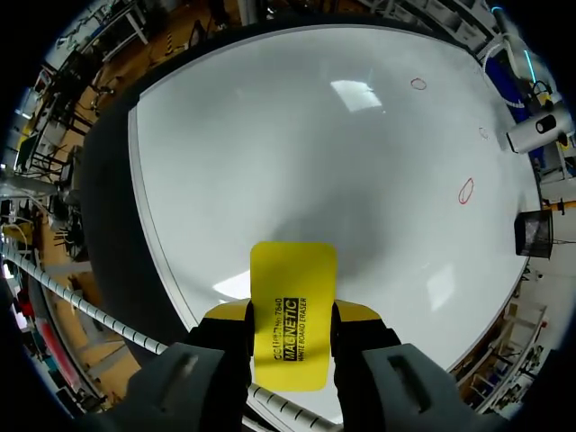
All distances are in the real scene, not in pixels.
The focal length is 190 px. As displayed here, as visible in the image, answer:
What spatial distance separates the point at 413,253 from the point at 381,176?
8.1 centimetres

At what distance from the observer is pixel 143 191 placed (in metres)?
0.153

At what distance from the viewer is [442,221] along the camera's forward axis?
0.158 meters

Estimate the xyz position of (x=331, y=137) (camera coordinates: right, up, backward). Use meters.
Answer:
(0.036, 0.076, -0.160)

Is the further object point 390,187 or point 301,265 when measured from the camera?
point 390,187

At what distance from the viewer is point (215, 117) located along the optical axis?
0.521 ft

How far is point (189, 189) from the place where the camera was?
0.154 metres

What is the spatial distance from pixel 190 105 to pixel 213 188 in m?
0.108

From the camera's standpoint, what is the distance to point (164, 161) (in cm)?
15.5

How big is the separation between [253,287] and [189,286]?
97 mm

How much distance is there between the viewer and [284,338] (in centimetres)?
8.8

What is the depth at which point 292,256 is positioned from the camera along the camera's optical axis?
0.096m

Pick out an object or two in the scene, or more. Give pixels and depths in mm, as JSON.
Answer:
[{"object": "board", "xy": [271, 135], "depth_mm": 159}]

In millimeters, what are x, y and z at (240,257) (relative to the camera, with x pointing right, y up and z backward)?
(-43, -31, -152)

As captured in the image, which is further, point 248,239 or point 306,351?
point 248,239

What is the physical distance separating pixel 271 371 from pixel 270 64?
28.0 centimetres

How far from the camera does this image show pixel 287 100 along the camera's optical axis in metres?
0.161
